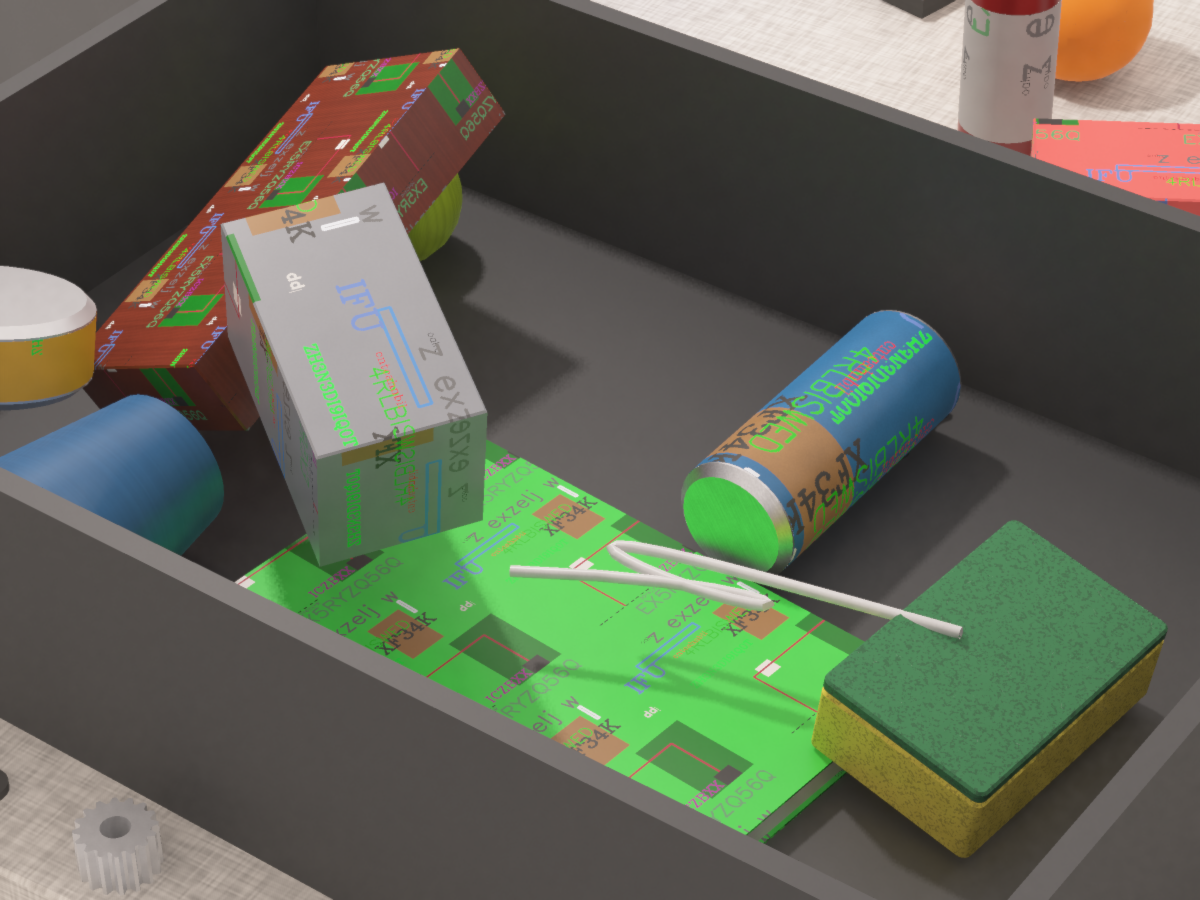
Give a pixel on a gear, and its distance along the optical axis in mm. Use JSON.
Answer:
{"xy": [118, 846], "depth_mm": 1134}

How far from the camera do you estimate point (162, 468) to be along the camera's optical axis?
48.25 inches

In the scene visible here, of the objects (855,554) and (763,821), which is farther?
(855,554)

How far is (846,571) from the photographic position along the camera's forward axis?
50.15 inches

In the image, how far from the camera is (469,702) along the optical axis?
1.042m

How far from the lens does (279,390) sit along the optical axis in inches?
46.38

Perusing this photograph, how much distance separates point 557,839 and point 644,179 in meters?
0.462

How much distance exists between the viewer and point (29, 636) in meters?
1.172

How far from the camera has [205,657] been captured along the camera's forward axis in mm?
1108

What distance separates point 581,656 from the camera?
121.6 cm

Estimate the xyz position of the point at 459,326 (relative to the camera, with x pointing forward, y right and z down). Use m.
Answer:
(1.411, -0.062, -0.054)

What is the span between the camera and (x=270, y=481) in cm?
132.5

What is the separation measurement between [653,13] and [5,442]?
1.489ft

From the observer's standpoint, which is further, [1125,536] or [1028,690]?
[1125,536]

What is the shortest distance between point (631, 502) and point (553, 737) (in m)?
0.158

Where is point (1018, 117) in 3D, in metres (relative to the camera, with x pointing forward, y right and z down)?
(1.493, 0.195, -0.155)

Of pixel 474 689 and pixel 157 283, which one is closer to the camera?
pixel 474 689

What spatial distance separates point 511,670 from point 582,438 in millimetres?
163
